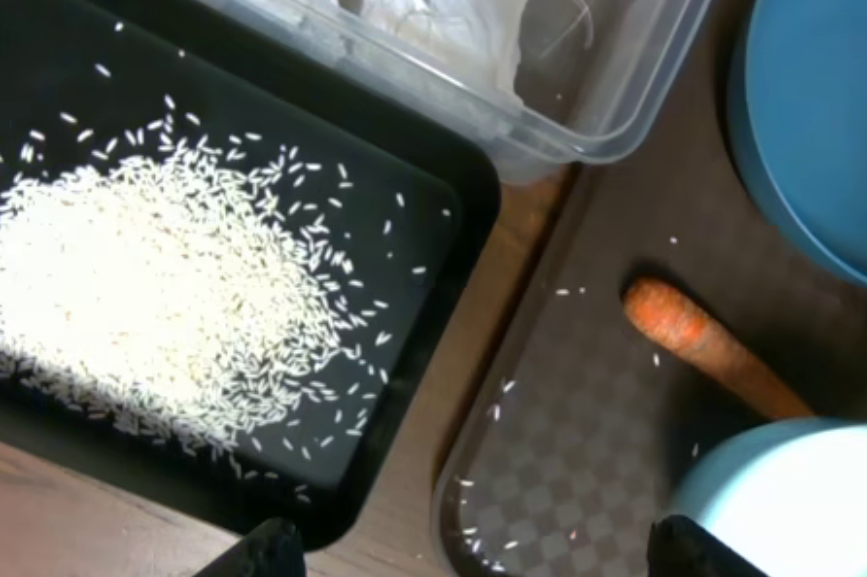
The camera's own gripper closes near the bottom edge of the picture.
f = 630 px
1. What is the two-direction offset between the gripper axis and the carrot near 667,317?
9.6 centimeters to the right, then 5.9 centimeters down.
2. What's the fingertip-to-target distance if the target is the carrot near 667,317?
23.7 centimeters.
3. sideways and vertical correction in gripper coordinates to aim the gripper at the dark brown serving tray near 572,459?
5.1 centimeters to the right, then 12.7 centimeters down.
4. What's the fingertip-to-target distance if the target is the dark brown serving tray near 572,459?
23.0 centimeters.
